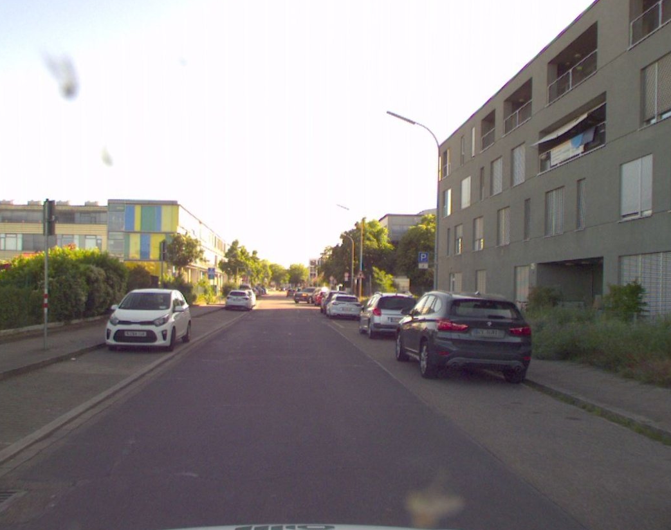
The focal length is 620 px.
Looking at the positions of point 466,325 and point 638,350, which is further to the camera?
point 638,350

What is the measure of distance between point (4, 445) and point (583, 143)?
31.2 metres

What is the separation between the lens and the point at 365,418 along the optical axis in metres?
7.50

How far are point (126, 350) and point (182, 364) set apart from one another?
2774mm

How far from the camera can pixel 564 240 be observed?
33.9m

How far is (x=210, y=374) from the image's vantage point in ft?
36.8

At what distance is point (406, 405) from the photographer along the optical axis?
8.59 m

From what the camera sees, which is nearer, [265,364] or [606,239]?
[265,364]

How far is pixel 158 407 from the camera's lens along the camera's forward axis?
815 cm

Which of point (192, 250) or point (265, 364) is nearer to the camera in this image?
point (265, 364)

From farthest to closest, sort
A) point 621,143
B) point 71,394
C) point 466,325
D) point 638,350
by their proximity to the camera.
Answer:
point 621,143, point 638,350, point 466,325, point 71,394

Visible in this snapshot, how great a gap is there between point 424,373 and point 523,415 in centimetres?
313

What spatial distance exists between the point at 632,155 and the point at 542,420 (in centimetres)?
2292

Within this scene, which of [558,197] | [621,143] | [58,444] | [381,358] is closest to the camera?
[58,444]

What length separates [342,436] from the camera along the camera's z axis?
6610 millimetres

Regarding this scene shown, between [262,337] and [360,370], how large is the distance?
316 inches

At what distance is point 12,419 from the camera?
275 inches

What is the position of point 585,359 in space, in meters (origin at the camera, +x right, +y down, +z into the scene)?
(5.20, 2.00, 13.76)

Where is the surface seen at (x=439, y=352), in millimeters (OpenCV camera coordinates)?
(1716, 1509, 10953)

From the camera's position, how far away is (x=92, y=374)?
10.8 meters

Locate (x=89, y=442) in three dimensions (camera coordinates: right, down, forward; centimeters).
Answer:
(-259, 183, 623)

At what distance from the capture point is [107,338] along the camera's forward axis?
53.7 ft

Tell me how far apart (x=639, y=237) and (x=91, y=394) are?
80.0 ft
